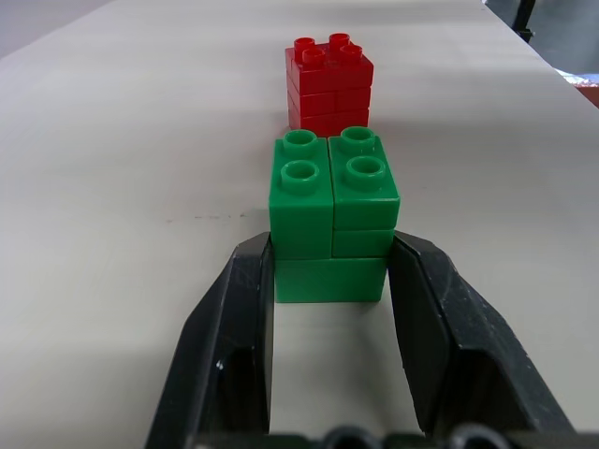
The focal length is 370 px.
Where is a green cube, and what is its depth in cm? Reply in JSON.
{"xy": [300, 200], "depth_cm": 9.1}
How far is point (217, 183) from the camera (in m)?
0.15
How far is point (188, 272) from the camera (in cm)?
11.2
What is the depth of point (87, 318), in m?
0.10
